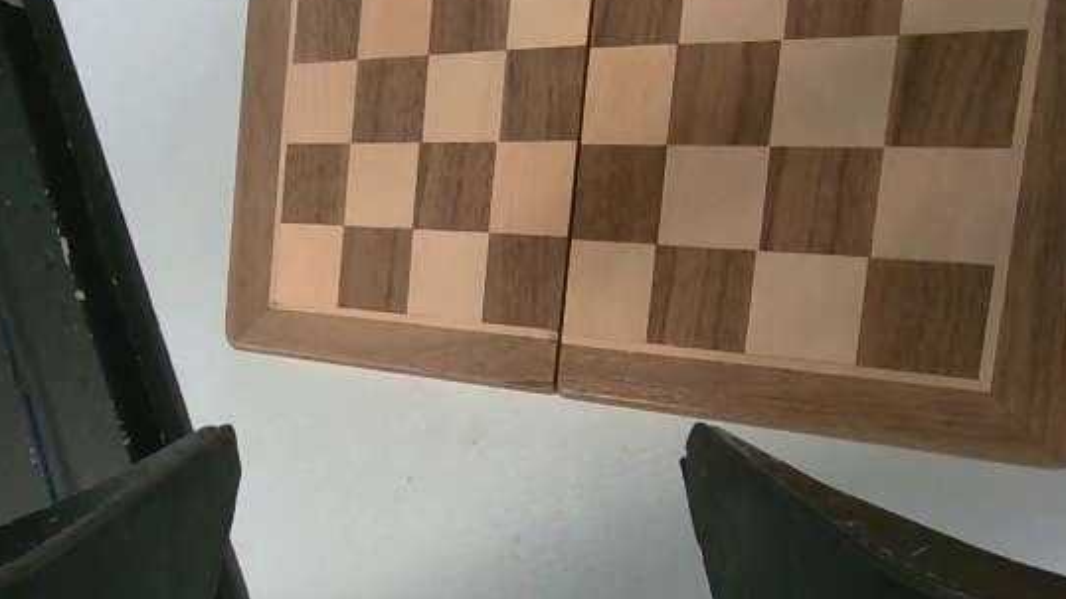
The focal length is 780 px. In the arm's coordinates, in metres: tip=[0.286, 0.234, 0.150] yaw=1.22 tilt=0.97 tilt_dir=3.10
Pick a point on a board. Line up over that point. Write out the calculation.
Board: pixel (718, 147)
Going straight down, the gripper lands at: (599, 411)
Offset right in the image ≈ 0.038 m
Offset up in the image ≈ 0.079 m
Image right, in the arm's axes = (cos(yaw), sin(yaw)) = (cos(1.22), sin(1.22)) = (0.344, 0.939)
Image up, in the arm's axes = (-sin(yaw), cos(yaw)) = (-0.939, 0.344)
Move = offset right × image right + offset up × image up = 0.038 × (0.344, 0.939) + 0.079 × (-0.939, 0.344) = (-0.061, 0.063) m
Goal = tip + move = (0.286, 0.234) + (-0.061, 0.063) = (0.225, 0.297) m
Length of the move = √((-0.061)² + 0.063²) = 0.088 m
Lined up before the move (within 0.02 m)? 0.088 ≥ 0.02, so no
